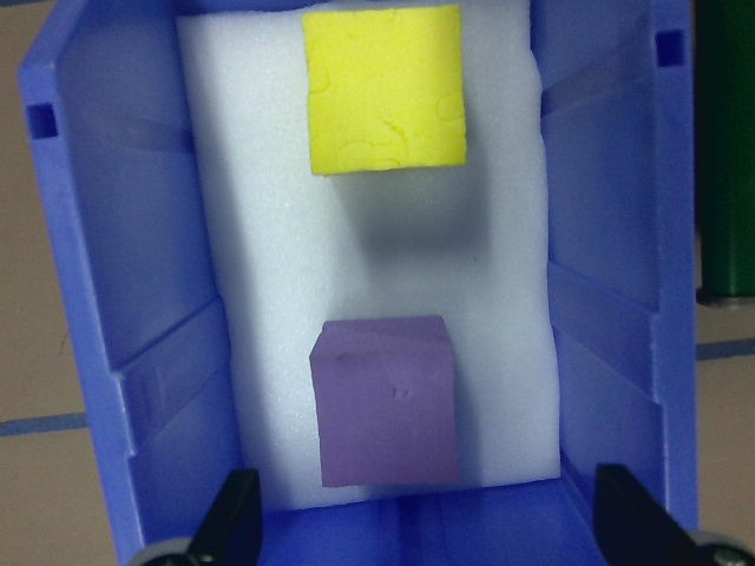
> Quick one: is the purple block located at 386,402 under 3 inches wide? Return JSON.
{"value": true}
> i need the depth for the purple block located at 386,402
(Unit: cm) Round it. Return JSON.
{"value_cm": 22}
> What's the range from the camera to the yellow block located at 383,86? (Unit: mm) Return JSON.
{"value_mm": 206}
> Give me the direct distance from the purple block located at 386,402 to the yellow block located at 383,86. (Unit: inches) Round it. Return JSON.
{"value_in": 5}
